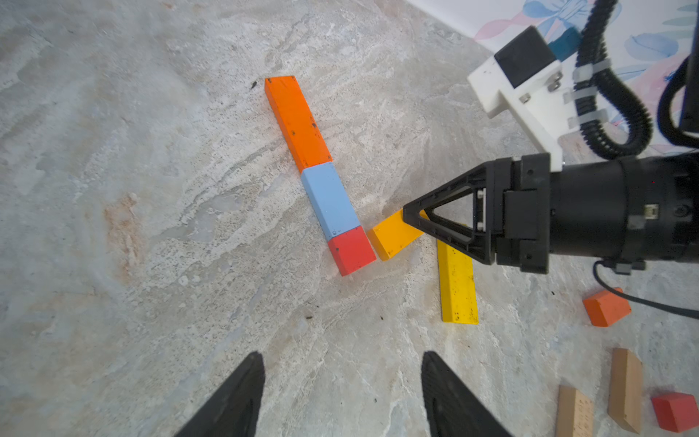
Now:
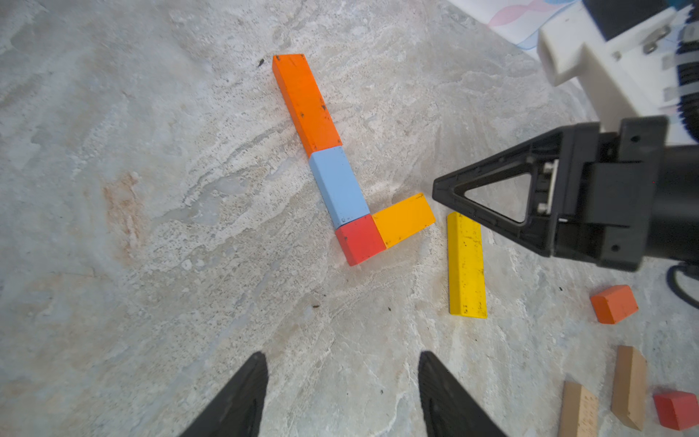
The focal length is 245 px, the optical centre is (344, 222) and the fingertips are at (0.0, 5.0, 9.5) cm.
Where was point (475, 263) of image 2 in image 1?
[464, 270]
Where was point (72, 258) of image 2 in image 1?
[74, 277]
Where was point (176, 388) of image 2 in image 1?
[173, 401]
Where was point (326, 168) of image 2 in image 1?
[316, 183]
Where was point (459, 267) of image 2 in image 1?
[449, 274]
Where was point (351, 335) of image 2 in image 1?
[345, 345]
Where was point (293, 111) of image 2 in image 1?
[285, 130]
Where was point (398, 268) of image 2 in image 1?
[389, 278]
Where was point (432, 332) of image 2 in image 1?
[425, 340]
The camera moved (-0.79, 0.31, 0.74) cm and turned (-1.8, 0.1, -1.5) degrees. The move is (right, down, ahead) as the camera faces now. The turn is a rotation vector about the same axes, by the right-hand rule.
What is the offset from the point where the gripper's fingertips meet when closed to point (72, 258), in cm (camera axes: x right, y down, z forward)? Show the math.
Match in image 1: (74, 277)
Lens distortion: small
With the camera's turn undone = (74, 277) rotated by (1.8, -0.1, 1.5) degrees = (73, 262)
Parallax in y = 262 − 258 = 4 px, too small to triangulate
Depth ≈ 14.1 cm
Right of the camera ≈ -15.7 cm
Down from the camera ≈ 1.9 cm
Offset = (right, down, depth) − fingertips = (-15.7, 1.9, 14.1) − (0.0, 5.0, 9.5) = (-15.7, -3.1, 4.6) cm
Between the fingers? no
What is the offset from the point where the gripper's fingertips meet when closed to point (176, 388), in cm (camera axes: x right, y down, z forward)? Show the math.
Match in image 1: (173, 401)
Lens distortion: small
With the camera's turn undone = (173, 401) rotated by (1.8, -0.1, 1.5) degrees = (172, 385)
Parallax in x = 172 − 176 = -4 px, too small to triangulate
Depth ≈ 14.2 cm
Right of the camera ≈ -9.8 cm
Down from the camera ≈ 9.1 cm
Offset = (right, down, depth) − fingertips = (-9.8, 9.1, 14.2) − (0.0, 5.0, 9.5) = (-9.8, 4.1, 4.7) cm
Between the fingers? no
